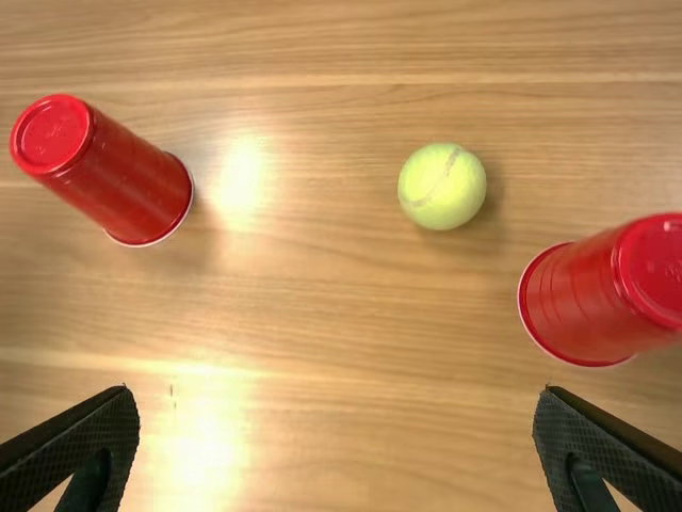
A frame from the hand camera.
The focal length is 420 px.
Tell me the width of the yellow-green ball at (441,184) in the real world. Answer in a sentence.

Side to side, the width of the yellow-green ball at (441,184) is about 6.2 centimeters.

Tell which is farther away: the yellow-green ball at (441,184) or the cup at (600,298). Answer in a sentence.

When the yellow-green ball at (441,184) and the cup at (600,298) are compared by camera distance, the farther is the yellow-green ball.

